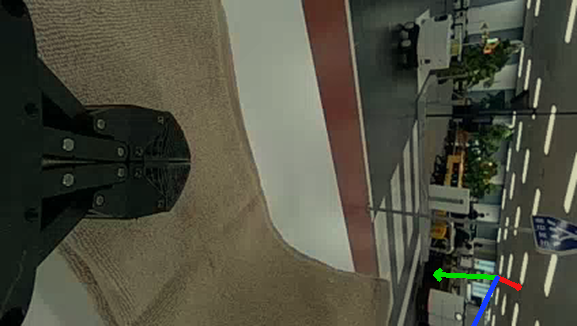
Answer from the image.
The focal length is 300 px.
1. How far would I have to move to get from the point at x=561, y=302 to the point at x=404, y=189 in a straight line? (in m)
3.76
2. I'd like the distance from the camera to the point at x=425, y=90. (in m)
6.67
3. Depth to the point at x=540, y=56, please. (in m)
8.65
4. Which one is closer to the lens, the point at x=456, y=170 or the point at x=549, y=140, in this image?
point at x=549, y=140
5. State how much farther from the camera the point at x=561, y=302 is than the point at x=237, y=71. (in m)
5.29
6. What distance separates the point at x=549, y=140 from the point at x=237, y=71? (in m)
9.38
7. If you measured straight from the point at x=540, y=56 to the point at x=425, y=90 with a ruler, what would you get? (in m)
5.03
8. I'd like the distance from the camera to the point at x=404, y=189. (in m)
5.46
